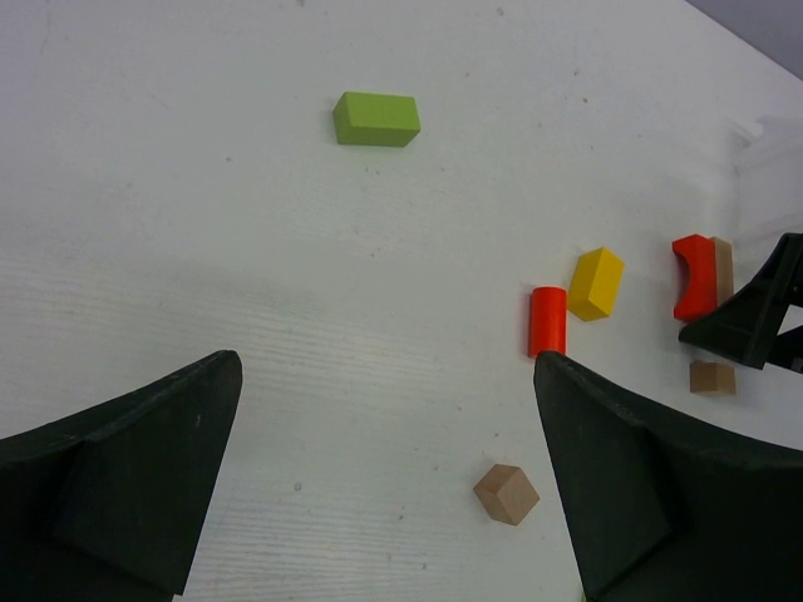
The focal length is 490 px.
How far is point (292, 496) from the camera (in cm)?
25.4
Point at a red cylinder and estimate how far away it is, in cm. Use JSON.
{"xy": [548, 321], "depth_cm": 33.6}
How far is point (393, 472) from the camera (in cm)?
28.1
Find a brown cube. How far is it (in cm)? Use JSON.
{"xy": [508, 493], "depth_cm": 28.5}
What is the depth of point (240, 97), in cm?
28.7
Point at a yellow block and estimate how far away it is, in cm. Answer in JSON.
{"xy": [596, 282], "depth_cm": 35.4}
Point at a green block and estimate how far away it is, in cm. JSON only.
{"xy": [378, 119], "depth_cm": 30.1}
